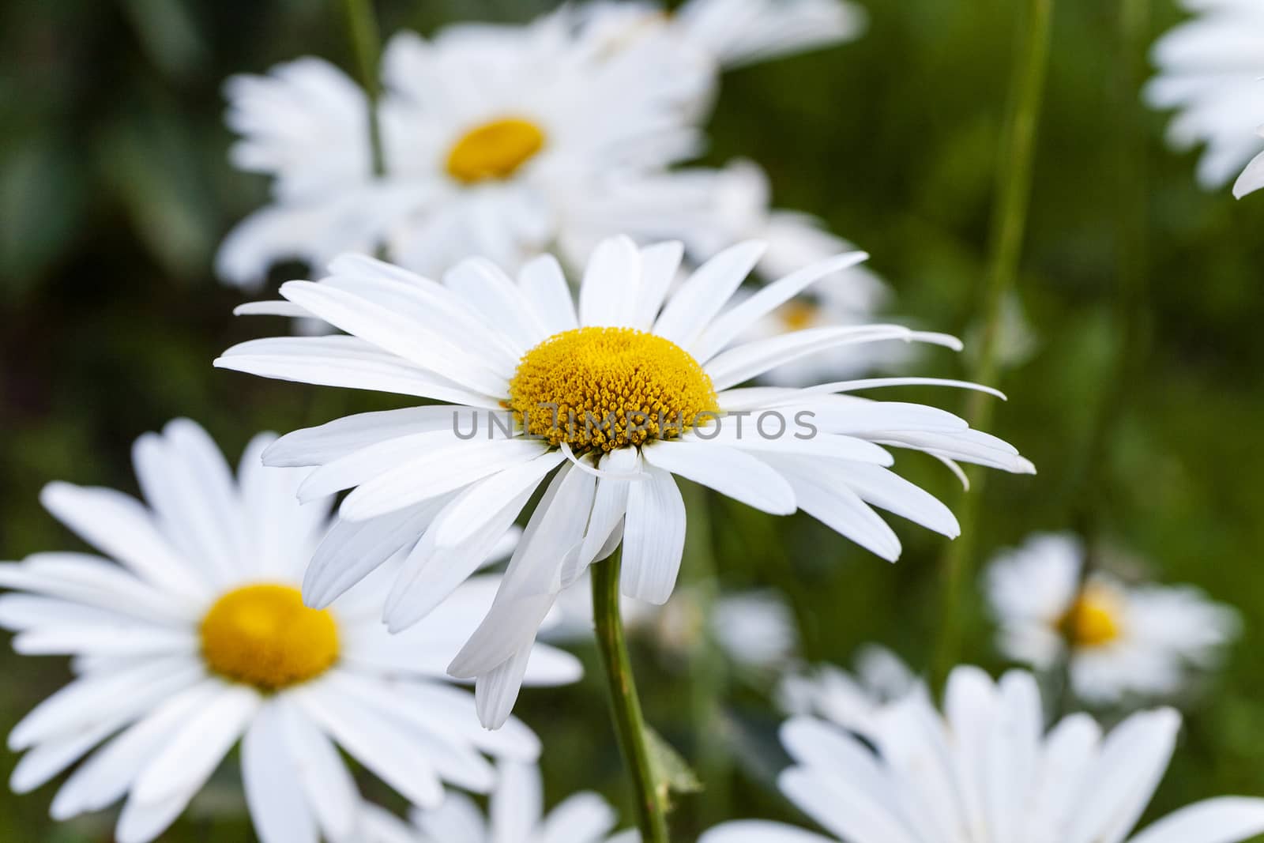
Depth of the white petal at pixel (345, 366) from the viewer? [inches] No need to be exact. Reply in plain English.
The camera is separated from the white petal at pixel (345, 366) by 7 inches.

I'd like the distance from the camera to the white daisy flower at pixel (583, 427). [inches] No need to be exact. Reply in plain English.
From the viewpoint of this photo, the white daisy flower at pixel (583, 427) is 7 inches away.

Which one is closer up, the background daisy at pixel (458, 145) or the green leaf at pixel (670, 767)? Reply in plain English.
Of the background daisy at pixel (458, 145) and the green leaf at pixel (670, 767), the shallower in depth is the green leaf.

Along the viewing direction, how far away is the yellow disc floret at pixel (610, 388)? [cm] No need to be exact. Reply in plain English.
The camera is separated from the yellow disc floret at pixel (610, 388) by 18 centimetres.

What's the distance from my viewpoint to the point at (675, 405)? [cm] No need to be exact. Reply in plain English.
Along the camera's viewing axis, the point at (675, 405) is 18 centimetres out.

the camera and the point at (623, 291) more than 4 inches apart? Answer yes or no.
yes

